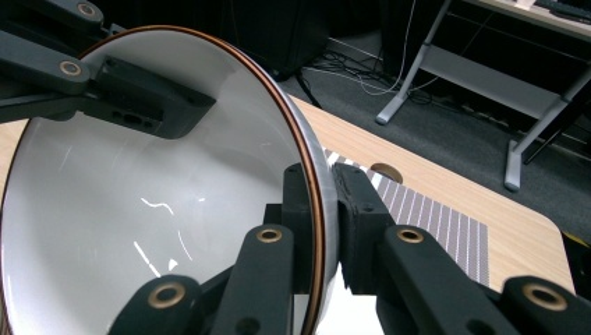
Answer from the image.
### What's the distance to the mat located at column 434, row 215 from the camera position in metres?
0.40

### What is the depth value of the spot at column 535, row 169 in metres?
1.78

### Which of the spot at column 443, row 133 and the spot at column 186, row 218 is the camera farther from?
spot at column 443, row 133

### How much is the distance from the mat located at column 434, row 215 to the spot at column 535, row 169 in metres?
1.86

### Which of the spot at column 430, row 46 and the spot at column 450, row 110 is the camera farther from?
spot at column 450, row 110

